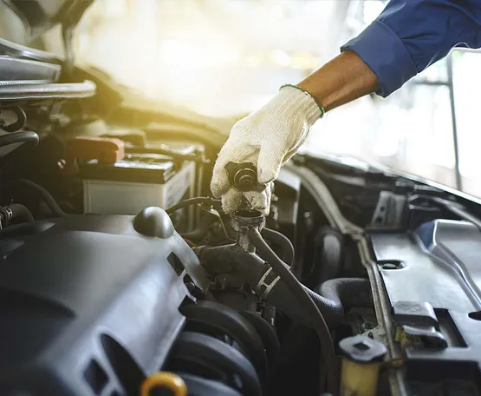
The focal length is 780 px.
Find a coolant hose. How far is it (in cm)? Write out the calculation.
Position in the image: (280, 290)
Edge pixels: (198, 255), (370, 306)
Span in the image = √((370 - 198)² + (306 - 255)²) = 179 px
Actual span ≈ 23.8 cm
Distance = focal length × actual span / span in the image = 780 × 23.8 / 179 = 103.7 cm
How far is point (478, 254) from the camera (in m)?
1.160
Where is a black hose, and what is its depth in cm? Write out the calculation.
Position in the image: (41, 194)
Edge pixels: (16, 179), (66, 214)
Span in the image = √((66 - 16)² + (214 - 179)²) = 61 px
Actual span ≈ 9.1 cm
Distance = focal length × actual span / span in the image = 780 × 9.1 / 61 = 116.4 cm
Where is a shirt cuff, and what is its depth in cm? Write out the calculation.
Position in the image: (384, 56)
Edge pixels: (363, 30), (404, 82)
Span in the image = √((404 - 363)² + (82 - 30)²) = 66 px
Actual span ≈ 9.8 cm
Distance = focal length × actual span / span in the image = 780 × 9.8 / 66 = 115.8 cm
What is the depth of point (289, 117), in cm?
109.0
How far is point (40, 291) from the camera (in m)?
0.816
